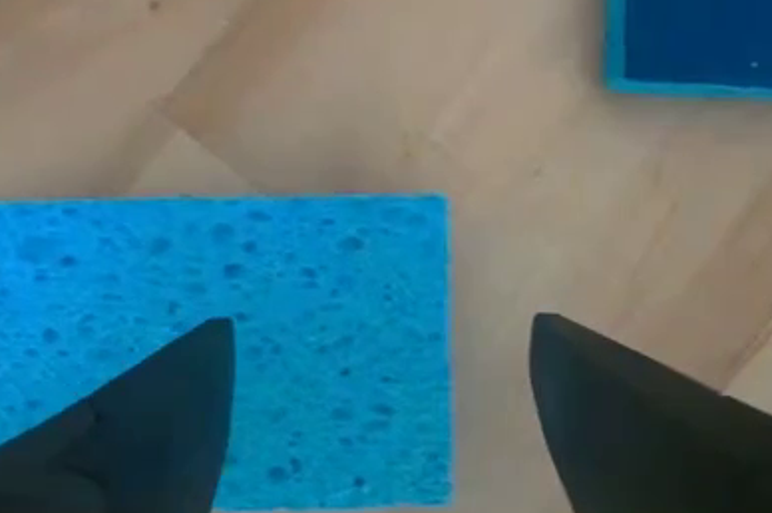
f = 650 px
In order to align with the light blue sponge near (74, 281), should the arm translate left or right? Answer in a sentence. To reach the light blue sponge, the hand has to go left.
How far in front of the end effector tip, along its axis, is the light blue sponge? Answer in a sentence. The gripper's remaining advance to be level with the light blue sponge is 2.0 centimeters.
